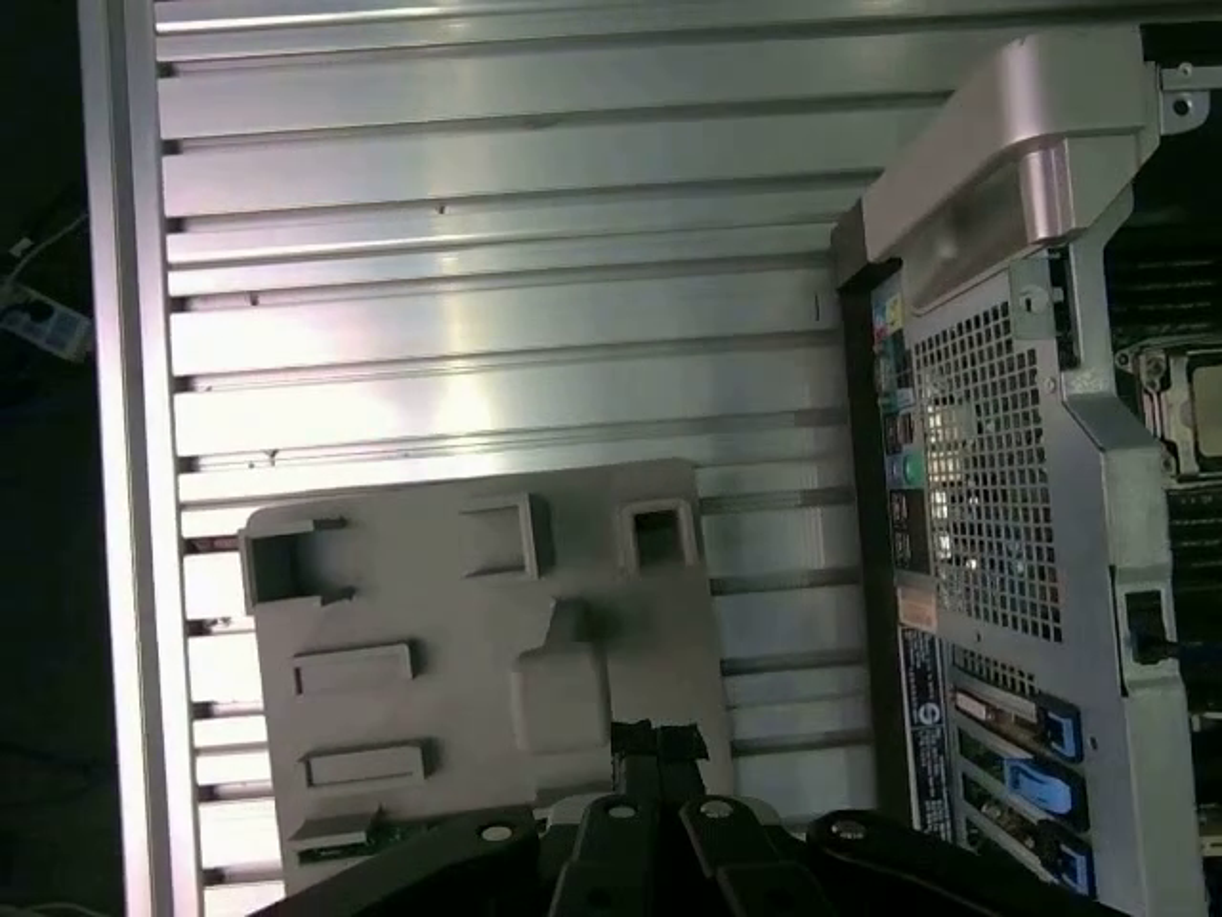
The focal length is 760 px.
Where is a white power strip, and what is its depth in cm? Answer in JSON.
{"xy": [65, 333], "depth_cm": 115.7}
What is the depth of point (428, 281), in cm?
37.2
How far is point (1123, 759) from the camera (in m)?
0.204
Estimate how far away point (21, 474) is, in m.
1.154
